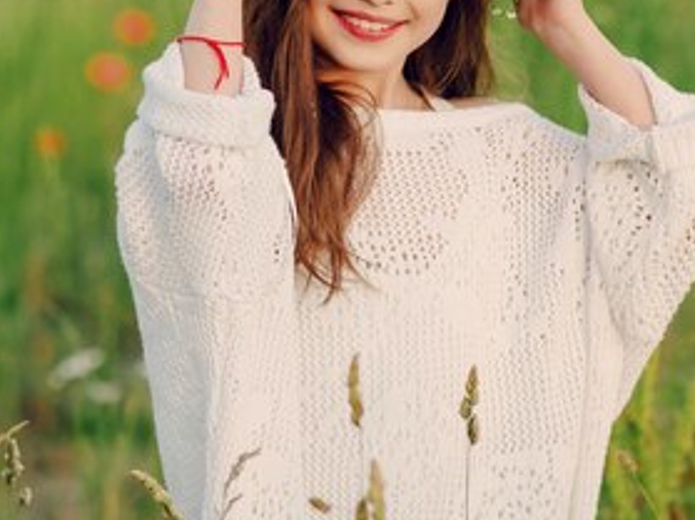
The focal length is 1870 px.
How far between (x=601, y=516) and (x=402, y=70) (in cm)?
78

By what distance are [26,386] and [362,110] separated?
1.62 m

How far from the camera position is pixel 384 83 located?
7.10ft

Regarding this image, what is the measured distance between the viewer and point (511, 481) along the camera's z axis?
2.09 meters

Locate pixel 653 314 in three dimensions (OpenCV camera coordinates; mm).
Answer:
(350, 62, 2134)

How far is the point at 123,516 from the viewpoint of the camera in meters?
3.08

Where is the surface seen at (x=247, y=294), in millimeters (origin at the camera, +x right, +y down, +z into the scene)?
(-102, 36, 1914)

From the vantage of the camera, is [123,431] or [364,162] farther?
[123,431]

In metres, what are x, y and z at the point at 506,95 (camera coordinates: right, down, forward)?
(0.22, -0.23, 2.60)

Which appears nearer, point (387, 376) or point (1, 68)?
point (387, 376)

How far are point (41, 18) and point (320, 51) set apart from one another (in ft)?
7.45

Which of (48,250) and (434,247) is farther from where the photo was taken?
(48,250)

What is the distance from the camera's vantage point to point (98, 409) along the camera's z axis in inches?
122

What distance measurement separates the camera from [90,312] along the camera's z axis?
3.72m

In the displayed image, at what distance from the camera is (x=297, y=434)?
203cm

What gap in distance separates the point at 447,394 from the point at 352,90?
1.20ft

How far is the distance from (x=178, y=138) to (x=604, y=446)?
0.67 m

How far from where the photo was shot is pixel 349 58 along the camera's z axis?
2.08 metres

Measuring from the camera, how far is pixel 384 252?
2.05 meters

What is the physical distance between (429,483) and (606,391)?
26 cm

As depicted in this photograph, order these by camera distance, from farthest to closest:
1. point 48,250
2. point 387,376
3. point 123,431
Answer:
point 48,250
point 123,431
point 387,376

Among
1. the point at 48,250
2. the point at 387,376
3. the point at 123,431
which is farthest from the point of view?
the point at 48,250

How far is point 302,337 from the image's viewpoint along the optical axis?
2033 millimetres
